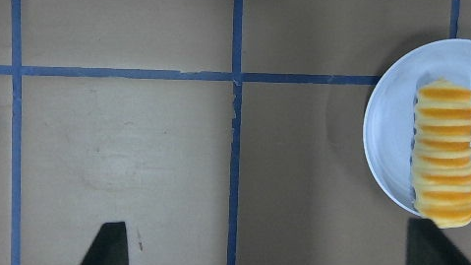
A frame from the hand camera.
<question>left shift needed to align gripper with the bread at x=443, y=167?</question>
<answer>no</answer>
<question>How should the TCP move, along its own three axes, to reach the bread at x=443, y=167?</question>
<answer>8.2 inches to the right, 3.2 inches down and 12.0 inches forward</answer>
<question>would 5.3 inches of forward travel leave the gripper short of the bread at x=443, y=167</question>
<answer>yes</answer>
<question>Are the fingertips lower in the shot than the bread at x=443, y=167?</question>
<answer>yes</answer>
